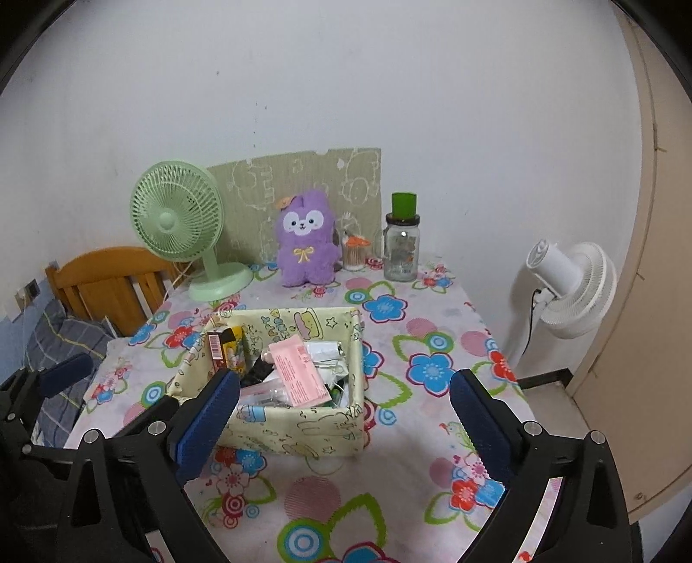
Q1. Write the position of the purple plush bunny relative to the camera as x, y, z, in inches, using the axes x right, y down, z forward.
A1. (-2.9, -3.4, 21.6)

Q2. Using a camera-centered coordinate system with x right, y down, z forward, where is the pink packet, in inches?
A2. (-2.1, 2.9, 10.9)

